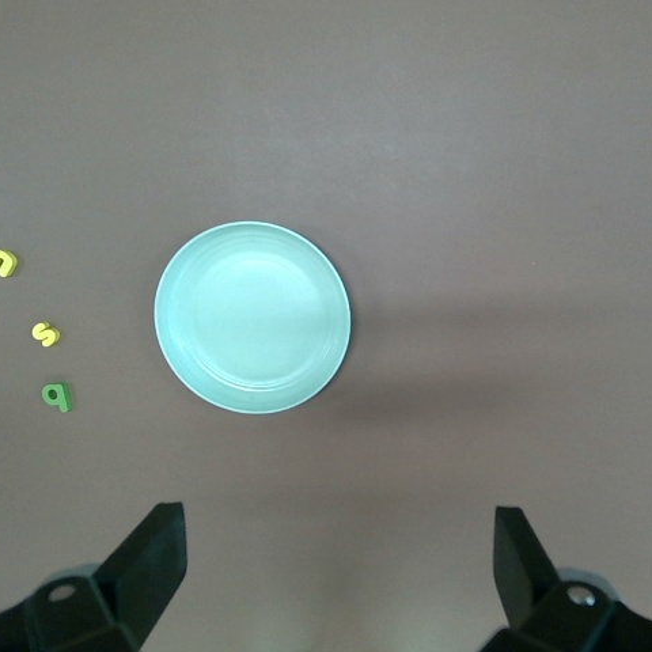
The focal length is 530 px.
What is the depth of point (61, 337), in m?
0.562
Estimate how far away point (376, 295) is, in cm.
55.1
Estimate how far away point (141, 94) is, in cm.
51.5
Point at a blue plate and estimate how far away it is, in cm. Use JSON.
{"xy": [254, 322], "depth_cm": 55.3}
